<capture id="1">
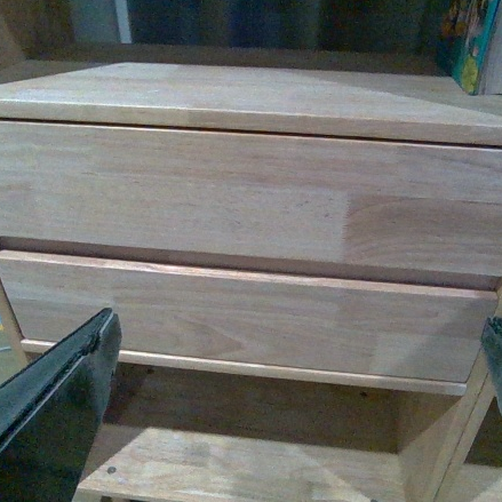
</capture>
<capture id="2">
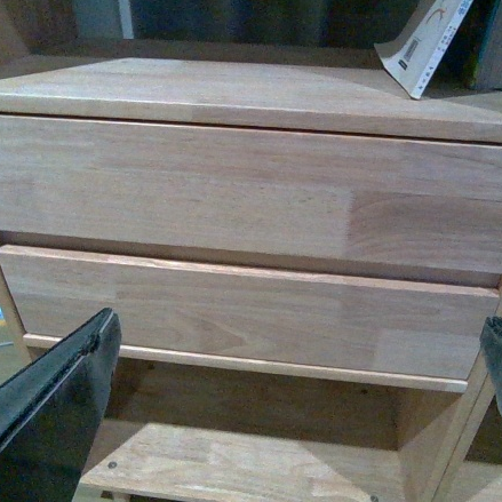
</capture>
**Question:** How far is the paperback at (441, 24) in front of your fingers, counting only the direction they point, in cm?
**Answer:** 36.0 cm more.

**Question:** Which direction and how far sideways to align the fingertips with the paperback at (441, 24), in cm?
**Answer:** About 15.3 cm to the right, I think.

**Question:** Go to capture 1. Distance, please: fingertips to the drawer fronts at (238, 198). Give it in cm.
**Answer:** Around 32.6 cm to the drawer fronts at (238, 198).

